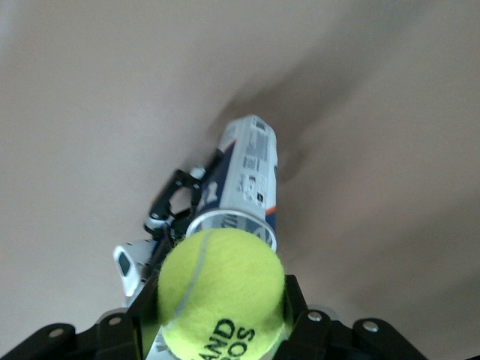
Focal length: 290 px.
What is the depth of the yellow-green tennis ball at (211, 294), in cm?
13.6
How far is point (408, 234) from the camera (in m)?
0.487
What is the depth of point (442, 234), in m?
0.479
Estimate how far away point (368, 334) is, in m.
0.099
